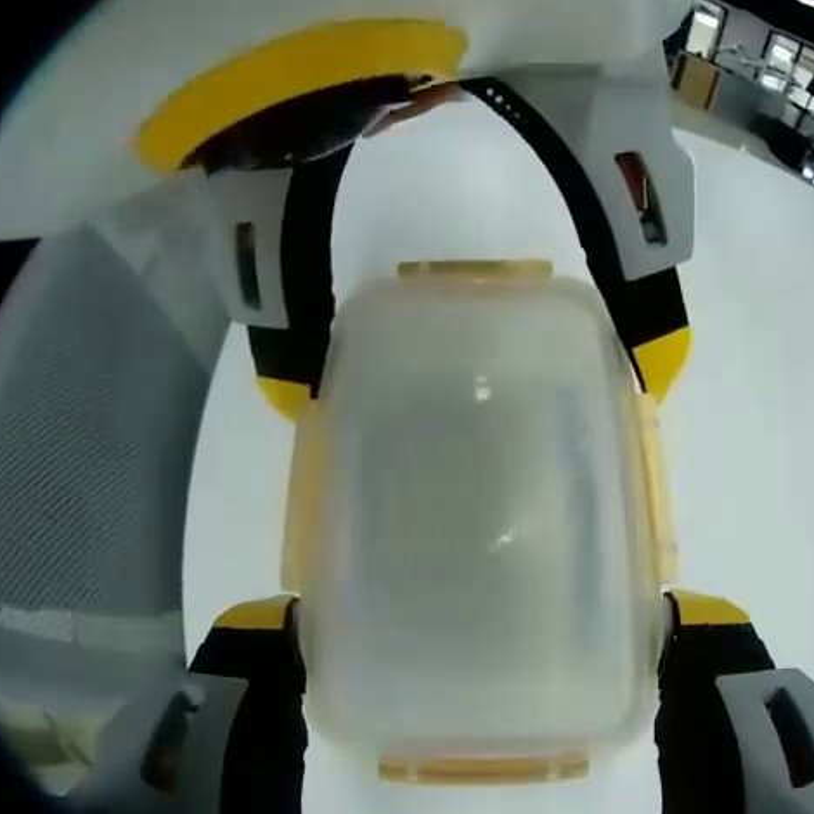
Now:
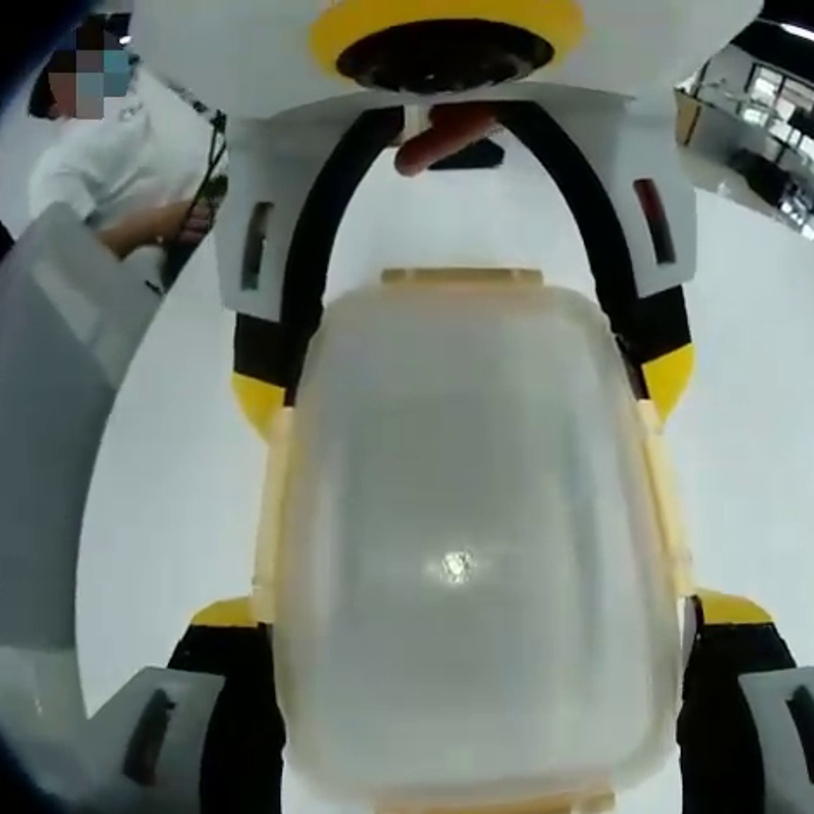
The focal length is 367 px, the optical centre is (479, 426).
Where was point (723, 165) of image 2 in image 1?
[743, 129]
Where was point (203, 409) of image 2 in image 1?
[369, 265]
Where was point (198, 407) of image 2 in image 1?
[362, 265]
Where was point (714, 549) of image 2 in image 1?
[774, 372]
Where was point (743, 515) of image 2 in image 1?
[789, 356]
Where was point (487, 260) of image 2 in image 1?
hidden
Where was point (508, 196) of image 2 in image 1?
hidden
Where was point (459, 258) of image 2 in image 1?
hidden
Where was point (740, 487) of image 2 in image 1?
[783, 338]
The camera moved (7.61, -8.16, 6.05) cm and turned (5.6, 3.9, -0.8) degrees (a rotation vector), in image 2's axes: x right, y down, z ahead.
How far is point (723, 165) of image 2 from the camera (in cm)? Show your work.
Match in image 1: (743, 129)
Lens distortion: too large to triangulate
Depth by eye ≈ 276.2 cm
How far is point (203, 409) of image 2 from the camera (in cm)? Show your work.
Match in image 1: (369, 265)
Lens distortion: too large to triangulate
Depth by eye ≈ 17.7 cm
